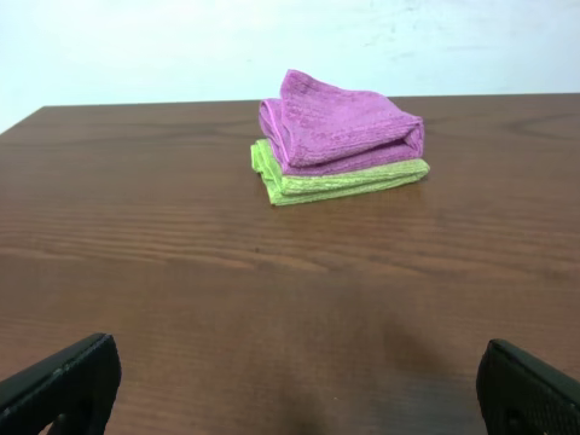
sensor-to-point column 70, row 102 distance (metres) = 0.695
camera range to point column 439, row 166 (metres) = 0.421
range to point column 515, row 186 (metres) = 0.379
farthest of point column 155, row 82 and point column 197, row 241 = point column 155, row 82
